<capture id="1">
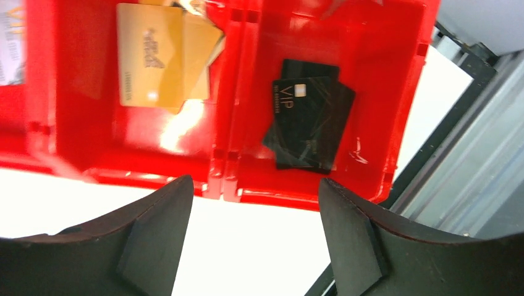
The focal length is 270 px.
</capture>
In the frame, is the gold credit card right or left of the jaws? Left
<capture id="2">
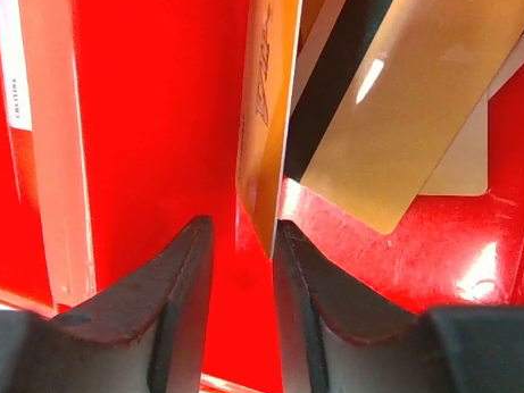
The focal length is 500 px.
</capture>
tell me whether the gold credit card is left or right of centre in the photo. Right
